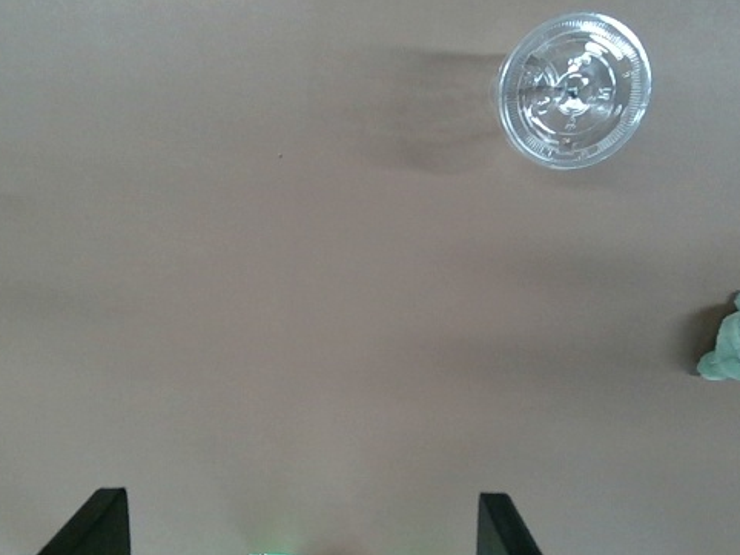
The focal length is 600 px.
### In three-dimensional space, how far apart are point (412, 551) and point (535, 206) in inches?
roughly 16.6 in

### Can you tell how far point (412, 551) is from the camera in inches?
roughly 27.2 in

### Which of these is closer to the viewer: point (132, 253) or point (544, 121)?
point (544, 121)

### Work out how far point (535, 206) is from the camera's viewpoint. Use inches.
roughly 22.2 in

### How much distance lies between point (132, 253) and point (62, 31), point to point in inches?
roughly 8.2 in

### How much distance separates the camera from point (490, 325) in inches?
roughly 23.7 in

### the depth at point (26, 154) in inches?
roughly 21.6 in

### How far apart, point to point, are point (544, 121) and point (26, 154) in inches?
roughly 18.2 in

